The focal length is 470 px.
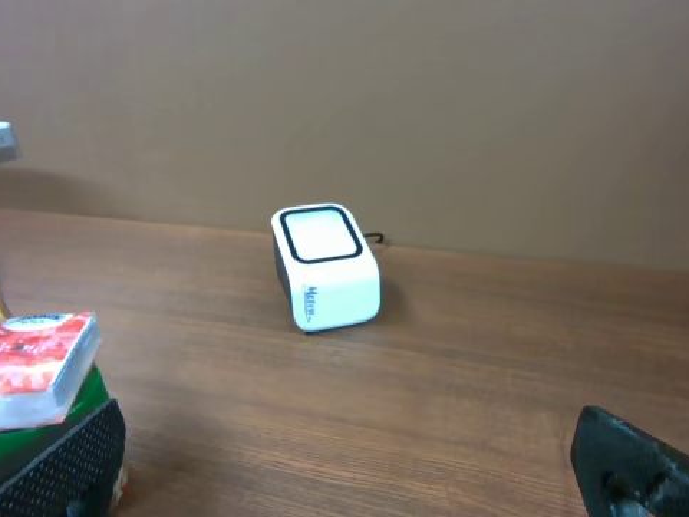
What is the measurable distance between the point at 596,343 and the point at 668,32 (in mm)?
325

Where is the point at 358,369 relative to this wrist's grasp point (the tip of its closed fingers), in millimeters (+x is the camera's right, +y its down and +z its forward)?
(11, 61, 306)

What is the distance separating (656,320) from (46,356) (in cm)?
52.5

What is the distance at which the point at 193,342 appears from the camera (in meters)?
0.43

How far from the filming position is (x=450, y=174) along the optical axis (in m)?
0.58

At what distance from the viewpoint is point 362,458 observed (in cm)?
31.6

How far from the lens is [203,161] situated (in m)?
0.65

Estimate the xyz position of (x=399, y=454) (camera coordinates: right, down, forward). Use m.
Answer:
(0.038, 0.135, 0.319)

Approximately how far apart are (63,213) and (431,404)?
669mm

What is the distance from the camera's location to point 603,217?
560mm

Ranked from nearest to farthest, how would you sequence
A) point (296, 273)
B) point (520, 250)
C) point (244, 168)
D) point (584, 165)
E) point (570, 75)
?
point (296, 273)
point (570, 75)
point (584, 165)
point (520, 250)
point (244, 168)

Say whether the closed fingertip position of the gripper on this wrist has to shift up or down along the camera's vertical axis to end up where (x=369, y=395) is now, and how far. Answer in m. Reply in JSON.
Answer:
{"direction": "down", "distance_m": 0.075}

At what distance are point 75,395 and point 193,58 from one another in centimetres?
48.3

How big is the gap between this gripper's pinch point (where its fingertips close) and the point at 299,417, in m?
0.27

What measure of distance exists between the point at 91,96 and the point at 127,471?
0.55m

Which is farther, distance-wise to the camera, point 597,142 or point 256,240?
point 256,240

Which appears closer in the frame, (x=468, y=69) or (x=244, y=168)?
(x=468, y=69)

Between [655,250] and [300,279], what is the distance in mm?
442

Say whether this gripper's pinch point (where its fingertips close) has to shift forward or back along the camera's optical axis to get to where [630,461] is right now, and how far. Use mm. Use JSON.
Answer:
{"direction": "back", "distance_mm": 19}

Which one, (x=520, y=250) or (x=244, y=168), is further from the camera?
(x=244, y=168)

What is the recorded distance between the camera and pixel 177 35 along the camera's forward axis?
1.915ft

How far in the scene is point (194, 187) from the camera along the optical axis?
67.4 cm

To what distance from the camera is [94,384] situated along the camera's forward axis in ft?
0.87

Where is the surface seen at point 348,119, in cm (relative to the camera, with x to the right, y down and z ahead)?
(0.4, -17.3, 58.1)

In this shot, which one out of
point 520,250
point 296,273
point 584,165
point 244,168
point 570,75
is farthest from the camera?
point 244,168

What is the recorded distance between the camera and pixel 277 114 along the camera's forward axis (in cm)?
59.8

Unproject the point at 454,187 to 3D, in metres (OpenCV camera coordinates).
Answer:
(0.138, -0.090, 0.587)
